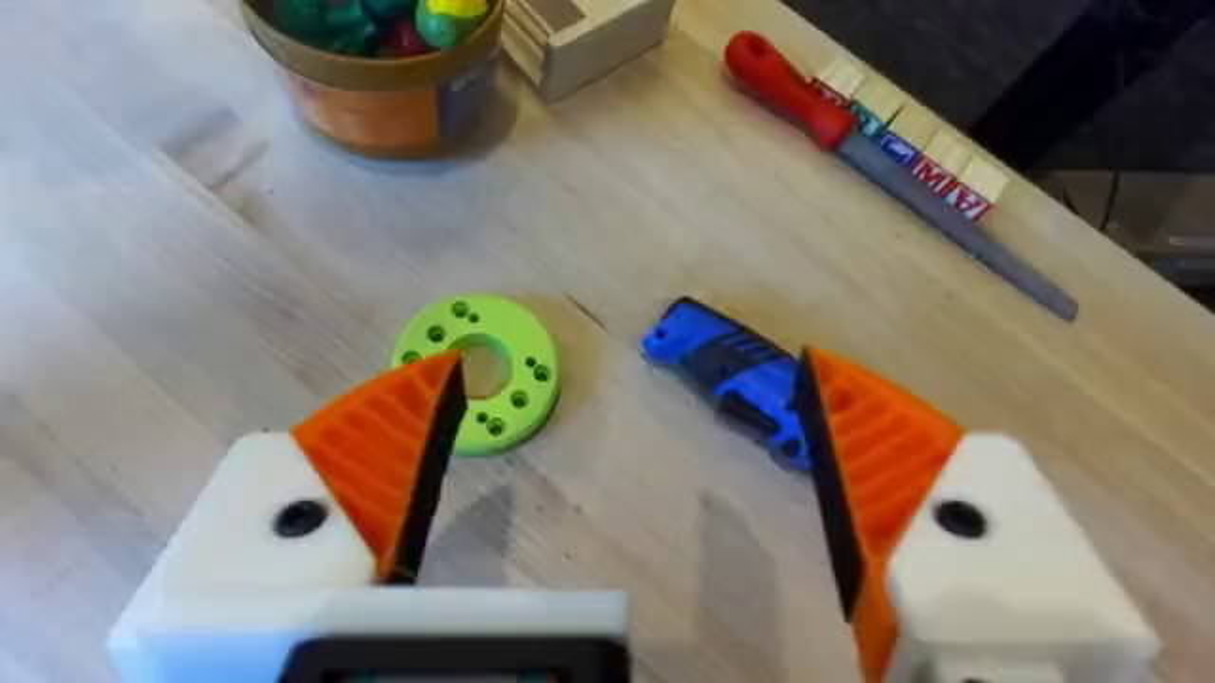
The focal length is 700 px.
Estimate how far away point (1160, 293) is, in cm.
50.8
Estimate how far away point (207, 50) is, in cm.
43.6
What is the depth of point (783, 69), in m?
0.483
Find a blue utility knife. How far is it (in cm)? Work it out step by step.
Position in the image: (731, 370)
Opposite edges: (719, 410), (771, 342)
Apparent size = sqrt((771 - 719)^2 + (410 - 342)^2) = 86 px
Real size: about 4.8 cm
Depth = focal length * real size / apparent size = 700 * 4.8 / 86 = 39.1 cm
